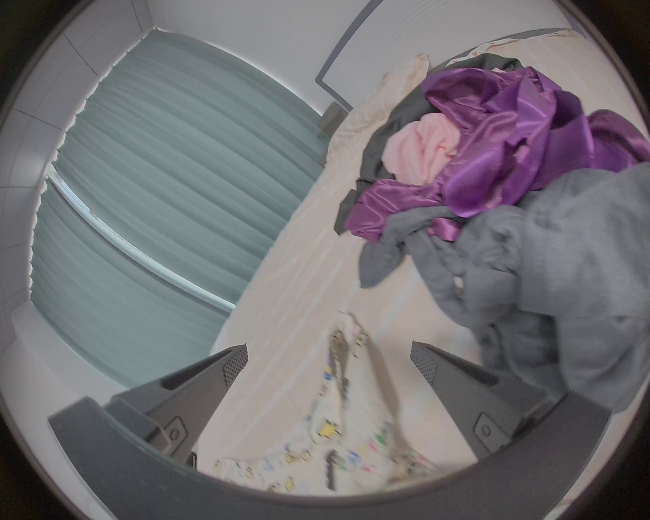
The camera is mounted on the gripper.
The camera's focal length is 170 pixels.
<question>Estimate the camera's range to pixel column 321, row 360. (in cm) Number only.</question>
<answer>22.0</answer>
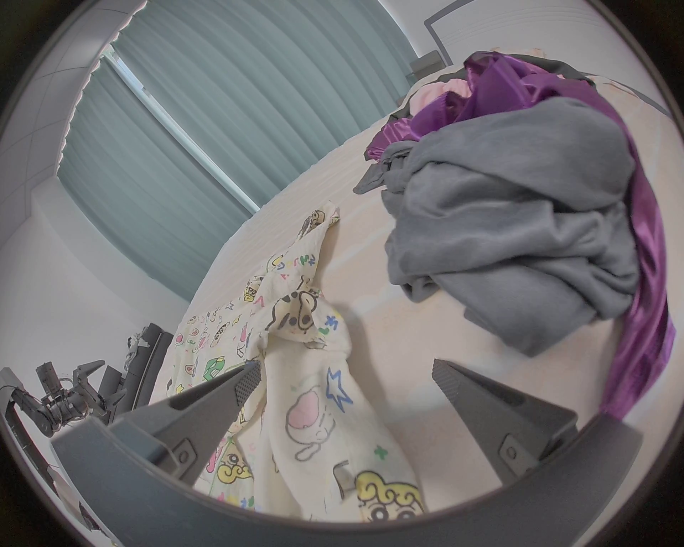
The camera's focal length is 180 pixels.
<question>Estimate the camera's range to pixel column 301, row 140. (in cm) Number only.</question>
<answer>114.7</answer>
